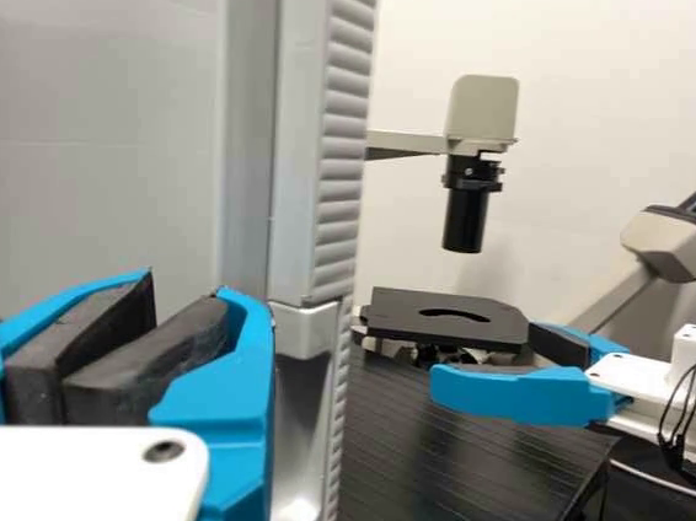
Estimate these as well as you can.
Query: Tell me the distance from the viewpoint to the surface at (x=387, y=95). Give it in centimetres. Digits only.
Result: 102.3
Query: Tell me the distance from the viewpoint to the surface at (x=694, y=317). Give it in centimetres. Digits only.
Result: 80.8
Query: Tell me the distance from the viewpoint to the surface at (x=546, y=290). Give it in centimetres. Digits only.
Result: 92.4
